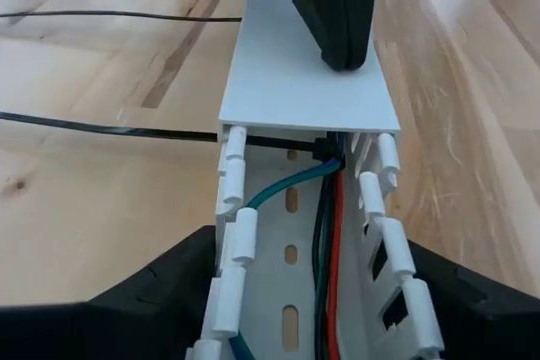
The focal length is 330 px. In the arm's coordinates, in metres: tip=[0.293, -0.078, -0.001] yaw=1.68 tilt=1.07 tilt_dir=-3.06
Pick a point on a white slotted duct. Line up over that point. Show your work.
White slotted duct: pixel (241, 235)
Where the gripper would land: (290, 251)
Gap right in the picture: about -0.017 m
Gap up in the picture: about -0.018 m (measured parallel to the ground, though from here the point appears above the landing spot)
Picture right, in the arm's axes = (cos(yaw), sin(yaw)) = (cos(1.68), sin(1.68)) = (-0.109, 0.994)
Picture up, in the arm's axes = (-sin(yaw), cos(yaw)) = (-0.994, -0.109)
Move = gap right * picture right + gap up * picture up = -0.017 * (-0.109, 0.994) + (-0.018) * (-0.994, -0.109) = (0.020, -0.015) m
Target = tip + move = (0.293, -0.078) + (0.020, -0.015) = (0.313, -0.093) m
Distance to move = sqrt(0.020^2 + (-0.015)^2) = 0.025 m
Already lined up (within 0.02 m)? 0.025 >= 0.02, so no
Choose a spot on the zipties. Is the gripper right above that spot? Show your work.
Zipties: pixel (91, 126)
Where the gripper would land: (290, 251)
Gap right in the picture: about -0.094 m
Gap up in the picture: about 0.067 m
Picture right, in the arm's axes = (cos(yaw), sin(yaw)) = (cos(1.68), sin(1.68)) = (-0.109, 0.994)
Picture up, in the arm's axes = (-sin(yaw), cos(yaw)) = (-0.994, -0.109)
Move = gap right * picture right + gap up * picture up = -0.094 * (-0.109, 0.994) + 0.067 * (-0.994, -0.109) = (-0.056, -0.101) m
Target = tip + move = (0.293, -0.078) + (-0.056, -0.101) = (0.237, -0.179) m
Distance to move = sqrt((-0.056)^2 + (-0.101)^2) = 0.115 m
Lined up (within 0.02 m)? 0.115 >= 0.02, so no
